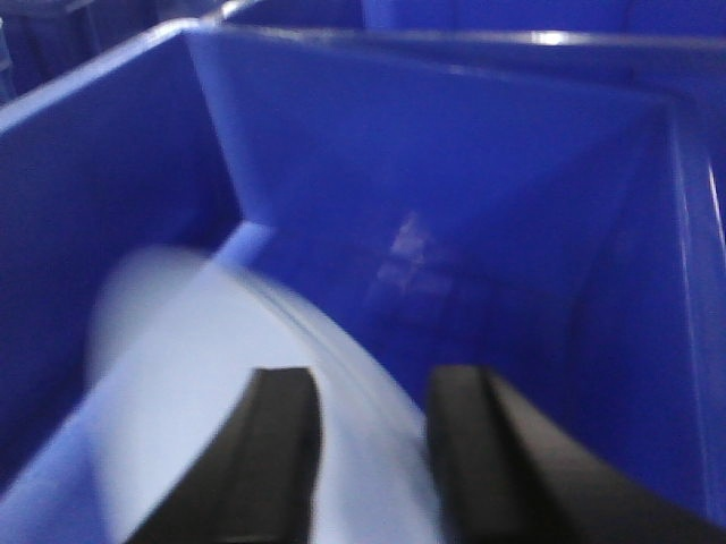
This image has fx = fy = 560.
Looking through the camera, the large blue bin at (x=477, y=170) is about 38 cm away.
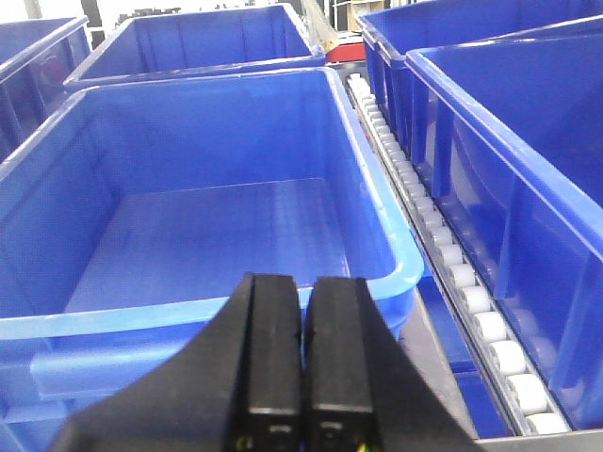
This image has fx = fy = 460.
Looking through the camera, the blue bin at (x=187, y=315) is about 23 cm away.
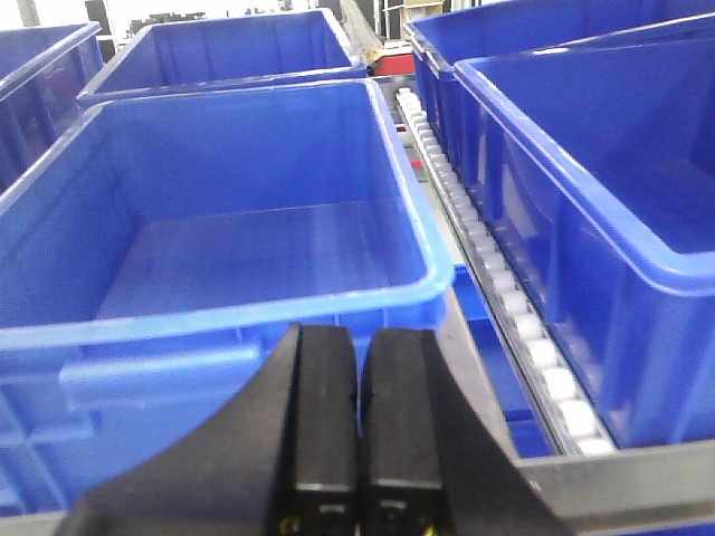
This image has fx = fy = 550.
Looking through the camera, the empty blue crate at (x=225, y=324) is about 28 cm away.
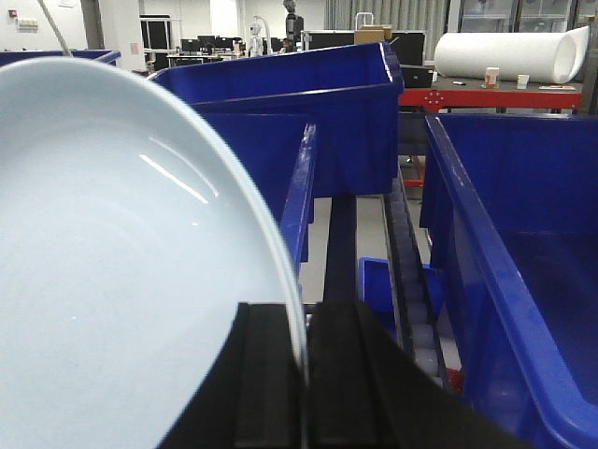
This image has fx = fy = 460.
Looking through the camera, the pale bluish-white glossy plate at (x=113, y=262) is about 15 cm away.
